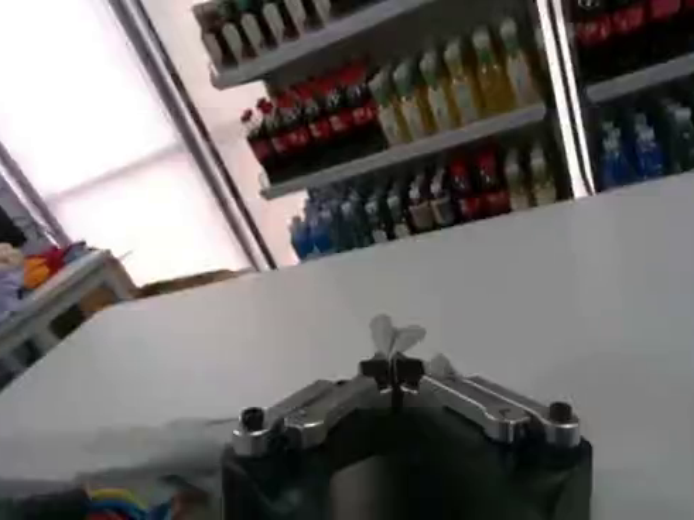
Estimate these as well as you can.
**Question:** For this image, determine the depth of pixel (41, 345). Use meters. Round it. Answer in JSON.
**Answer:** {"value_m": 1.72}

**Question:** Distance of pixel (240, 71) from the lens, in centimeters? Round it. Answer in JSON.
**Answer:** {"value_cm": 139}

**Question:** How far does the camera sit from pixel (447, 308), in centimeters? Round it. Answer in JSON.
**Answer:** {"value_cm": 44}

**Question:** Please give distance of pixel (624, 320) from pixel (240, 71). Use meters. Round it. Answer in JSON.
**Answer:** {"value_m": 1.32}

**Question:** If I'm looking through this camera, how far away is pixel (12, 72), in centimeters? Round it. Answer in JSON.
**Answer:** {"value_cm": 246}

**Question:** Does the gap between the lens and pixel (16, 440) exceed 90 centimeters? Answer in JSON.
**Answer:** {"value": false}

